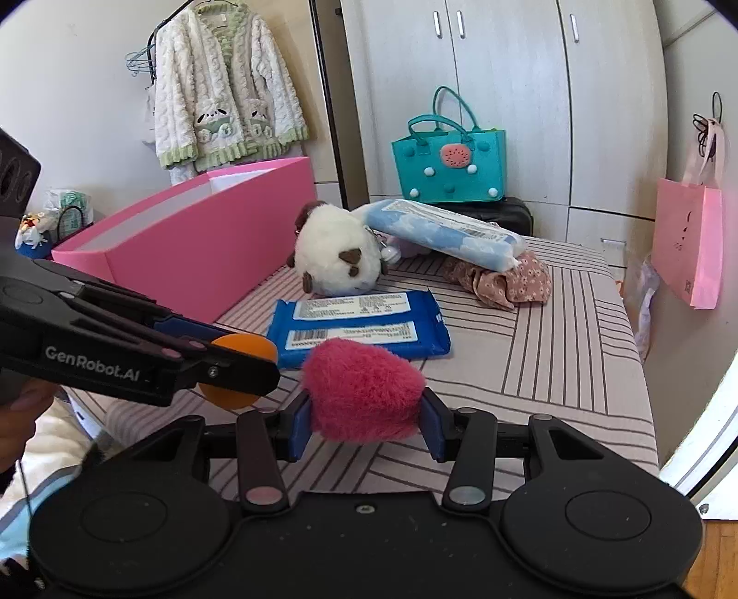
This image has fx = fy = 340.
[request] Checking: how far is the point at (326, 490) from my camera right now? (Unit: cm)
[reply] 15.9 cm
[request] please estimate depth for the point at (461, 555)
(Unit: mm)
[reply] 41 mm
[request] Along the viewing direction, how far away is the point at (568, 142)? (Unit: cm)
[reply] 82.1 cm
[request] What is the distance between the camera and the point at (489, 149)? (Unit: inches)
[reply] 31.4 in
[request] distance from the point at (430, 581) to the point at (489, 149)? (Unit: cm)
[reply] 96.4 cm
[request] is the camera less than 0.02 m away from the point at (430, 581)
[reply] no
